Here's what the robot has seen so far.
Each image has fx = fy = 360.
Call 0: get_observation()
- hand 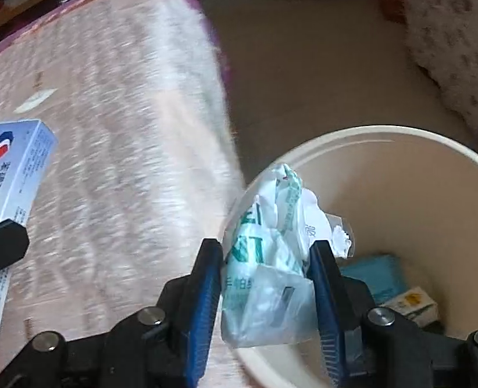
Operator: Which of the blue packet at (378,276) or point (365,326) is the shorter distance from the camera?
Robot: Point (365,326) sits closer.
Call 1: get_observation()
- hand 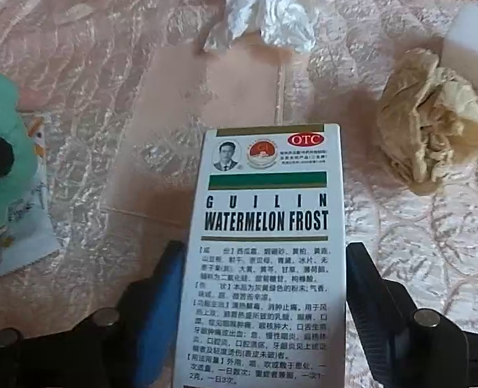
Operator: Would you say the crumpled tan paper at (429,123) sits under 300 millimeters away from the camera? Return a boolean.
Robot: true
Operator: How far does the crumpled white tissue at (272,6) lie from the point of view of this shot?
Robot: Maybe 210 millimeters.
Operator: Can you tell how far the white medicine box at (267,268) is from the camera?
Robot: I'd estimate 102 millimeters.
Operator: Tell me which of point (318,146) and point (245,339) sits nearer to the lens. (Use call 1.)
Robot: That would be point (245,339).
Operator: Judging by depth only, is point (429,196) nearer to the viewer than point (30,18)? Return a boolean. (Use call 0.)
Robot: true
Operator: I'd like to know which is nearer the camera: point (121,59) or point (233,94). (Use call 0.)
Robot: It's point (121,59).
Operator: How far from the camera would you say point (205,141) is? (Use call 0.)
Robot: The depth is 358 millimeters.
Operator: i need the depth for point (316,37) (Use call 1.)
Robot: Around 215 millimeters.
